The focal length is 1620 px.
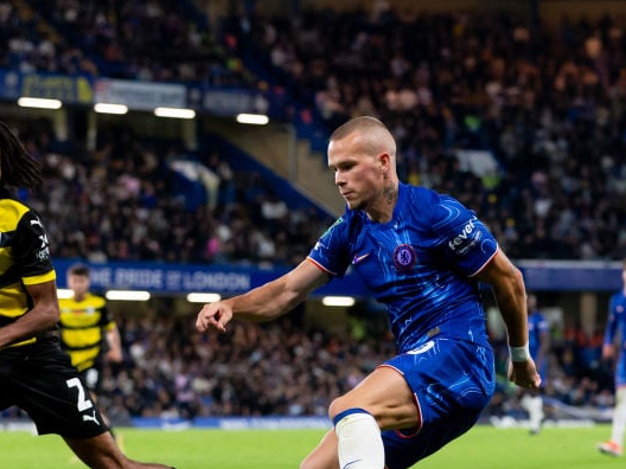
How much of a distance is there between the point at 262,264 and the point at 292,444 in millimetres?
16937

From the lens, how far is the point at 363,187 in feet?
22.8

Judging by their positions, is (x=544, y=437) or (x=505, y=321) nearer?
(x=505, y=321)

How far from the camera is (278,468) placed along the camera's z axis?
20.7 meters

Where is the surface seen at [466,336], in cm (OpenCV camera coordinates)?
(66, 44, 699)

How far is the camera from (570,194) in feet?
164

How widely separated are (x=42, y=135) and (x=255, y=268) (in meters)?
7.27

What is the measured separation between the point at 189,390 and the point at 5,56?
10841 mm

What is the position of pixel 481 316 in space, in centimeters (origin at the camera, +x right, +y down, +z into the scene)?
(74, 36, 710)

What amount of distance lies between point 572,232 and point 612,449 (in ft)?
87.5

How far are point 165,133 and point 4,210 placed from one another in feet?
141

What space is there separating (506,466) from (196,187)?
27601mm

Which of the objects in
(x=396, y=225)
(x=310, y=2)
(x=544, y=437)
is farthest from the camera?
(x=310, y=2)

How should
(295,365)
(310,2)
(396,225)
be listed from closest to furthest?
(396,225)
(295,365)
(310,2)

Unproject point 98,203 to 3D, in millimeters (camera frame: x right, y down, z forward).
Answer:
(-5791, -848, 43865)

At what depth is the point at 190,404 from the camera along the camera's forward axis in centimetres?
4027

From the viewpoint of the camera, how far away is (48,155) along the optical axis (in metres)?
45.0

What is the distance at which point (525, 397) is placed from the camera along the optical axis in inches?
1535

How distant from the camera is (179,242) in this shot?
145ft

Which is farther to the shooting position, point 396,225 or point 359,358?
point 359,358

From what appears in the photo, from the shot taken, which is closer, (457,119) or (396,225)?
(396,225)

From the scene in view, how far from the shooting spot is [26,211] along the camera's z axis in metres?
7.87

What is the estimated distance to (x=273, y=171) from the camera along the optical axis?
50750mm
